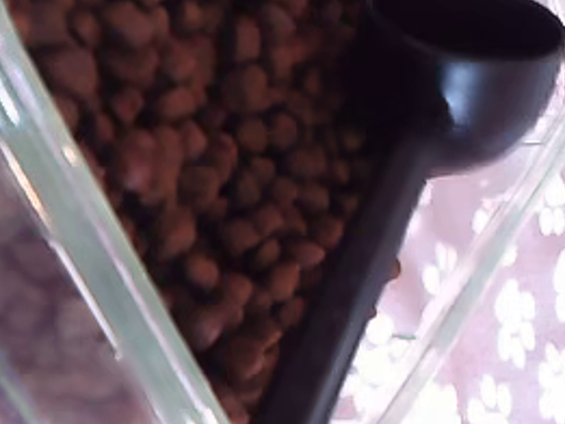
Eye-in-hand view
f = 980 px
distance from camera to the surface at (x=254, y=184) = 18.9 cm
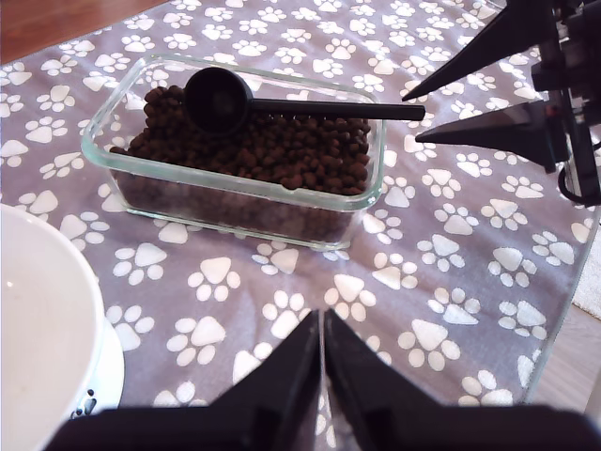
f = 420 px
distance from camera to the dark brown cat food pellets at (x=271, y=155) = 29.4 cm
